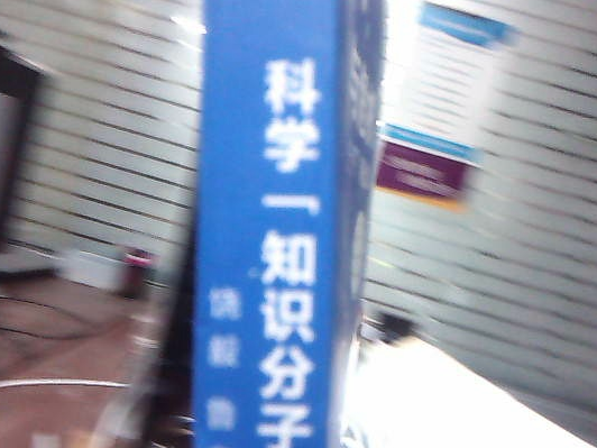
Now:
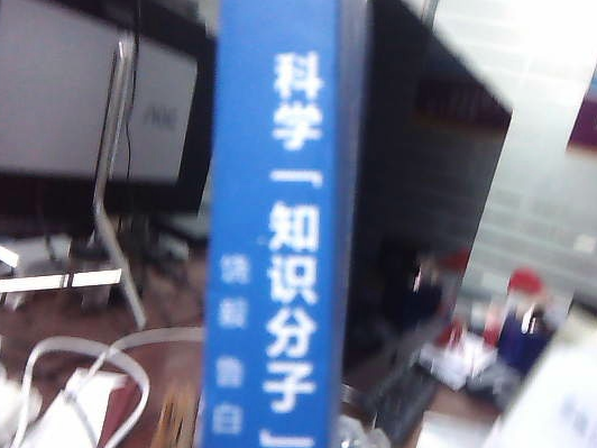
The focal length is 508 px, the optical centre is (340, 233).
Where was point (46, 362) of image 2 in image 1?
out of view
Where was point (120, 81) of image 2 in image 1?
out of view
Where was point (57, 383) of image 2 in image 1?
out of view
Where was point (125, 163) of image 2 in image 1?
out of view
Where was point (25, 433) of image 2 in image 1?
out of view
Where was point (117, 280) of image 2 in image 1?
out of view
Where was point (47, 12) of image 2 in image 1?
out of view
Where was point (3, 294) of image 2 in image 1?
out of view
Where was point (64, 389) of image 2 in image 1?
out of view
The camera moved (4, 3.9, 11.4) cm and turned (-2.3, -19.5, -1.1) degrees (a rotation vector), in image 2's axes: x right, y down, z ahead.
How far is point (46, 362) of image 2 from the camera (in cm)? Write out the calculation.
Same point in image 1: out of view, so can't triangulate
Estimated depth ≈ 68.7 cm
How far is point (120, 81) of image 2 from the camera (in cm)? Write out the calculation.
Same point in image 1: out of view, so can't triangulate
Estimated depth ≈ 83.4 cm
